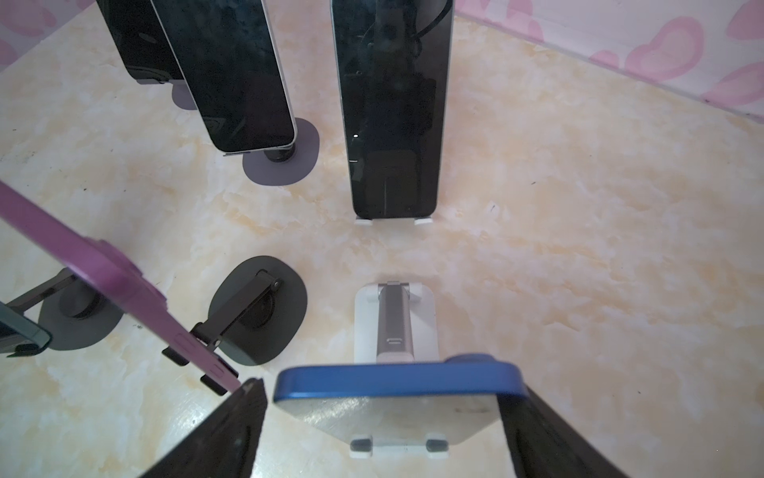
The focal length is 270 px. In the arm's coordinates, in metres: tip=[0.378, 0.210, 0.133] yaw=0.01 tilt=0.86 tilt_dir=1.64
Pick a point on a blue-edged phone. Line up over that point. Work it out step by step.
Blue-edged phone: pixel (397, 382)
Spot straight below the gripper: (380, 393)
Gap right in the picture ≈ 0.006 m
Gap up in the picture ≈ 0.005 m
Picture right, in the arm's axes = (cos(yaw), sin(yaw)) = (cos(0.01), sin(0.01)) = (1.000, 0.010)
Picture up, in the arm's axes = (-sin(yaw), cos(yaw)) = (-0.010, 1.000)
Move = gap right × picture right + gap up × picture up = 0.006 × (1.000, 0.010) + 0.005 × (-0.010, 1.000) = (0.006, 0.005) m
New position = tip + move = (0.378, 0.210) + (0.006, 0.005) = (0.384, 0.215) m
Distance to move = √(0.006² + 0.005²) = 0.008 m
Lined up already (within 0.02 m)? 0.008 < 0.02, so yes
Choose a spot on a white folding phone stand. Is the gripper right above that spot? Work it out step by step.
White folding phone stand: pixel (395, 319)
Spot straight below the gripper: (380, 393)
Gap right in the picture ≈ 0.004 m
Gap up in the picture ≈ 0.033 m
Picture right, in the arm's axes = (cos(yaw), sin(yaw)) = (cos(0.01), sin(0.01)) = (1.000, 0.010)
Picture up, in the arm's axes = (-sin(yaw), cos(yaw)) = (-0.010, 1.000)
Move = gap right × picture right + gap up × picture up = 0.004 × (1.000, 0.010) + 0.033 × (-0.010, 1.000) = (0.004, 0.033) m
New position = tip + move = (0.378, 0.210) + (0.004, 0.033) = (0.382, 0.243) m
Distance to move = √(0.004² + 0.033²) = 0.033 m
Lined up (within 0.02 m)? 0.033 ≥ 0.02, so no
